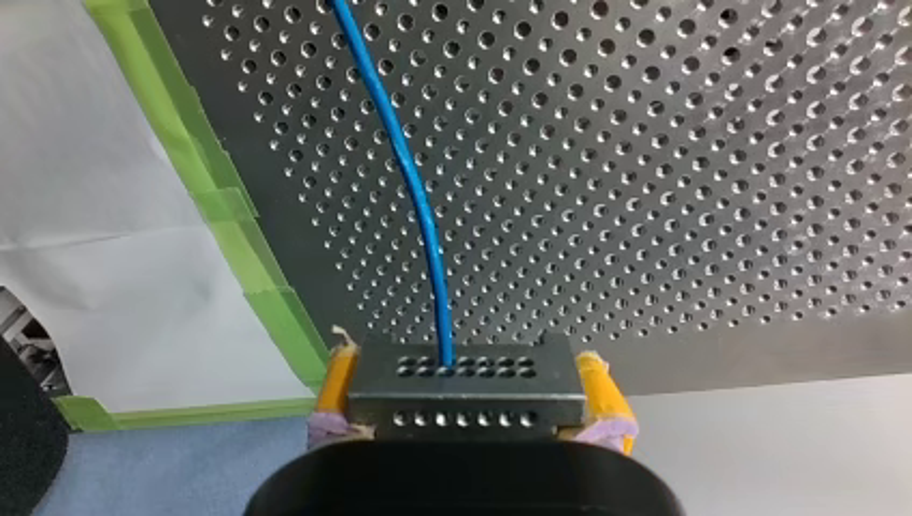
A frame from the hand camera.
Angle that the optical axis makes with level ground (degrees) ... 50
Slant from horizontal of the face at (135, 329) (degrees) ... 8
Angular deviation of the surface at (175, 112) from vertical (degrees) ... 90
